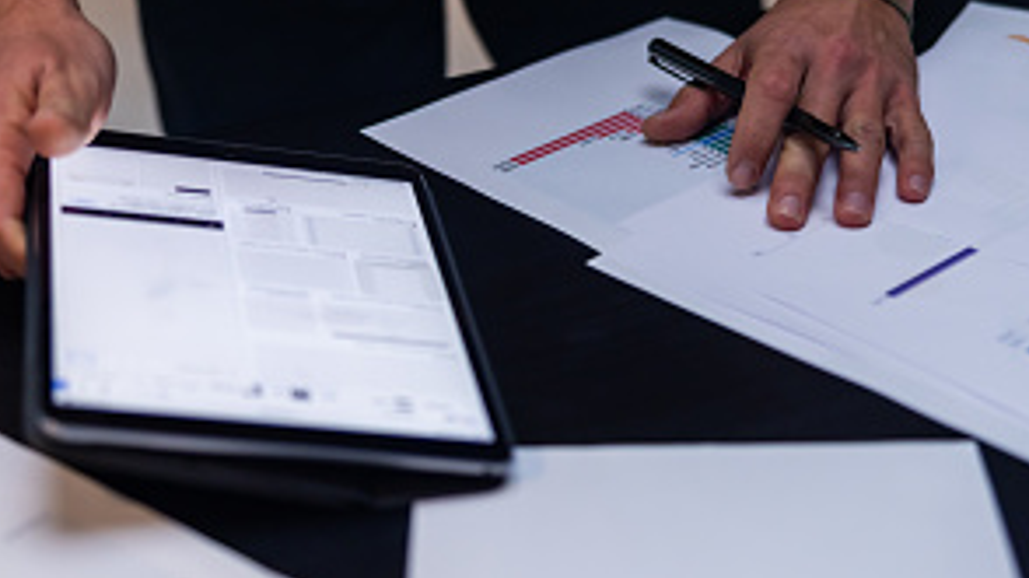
<question>i wonder if the black pen seen at column 733, row 92 is wider than 2 centimetres
Return a boolean.</question>
<answer>false</answer>
<question>Estimate the distance that separates the black pen seen at column 733, row 92 and the digital tablet seen at column 253, row 317. Round it. Spell it out.</question>
<answer>thirty-two centimetres</answer>
<question>In terms of depth, which comes first from the camera: the digital tablet seen at column 253, row 317 or the black pen seen at column 733, row 92?</question>
<answer>the digital tablet</answer>
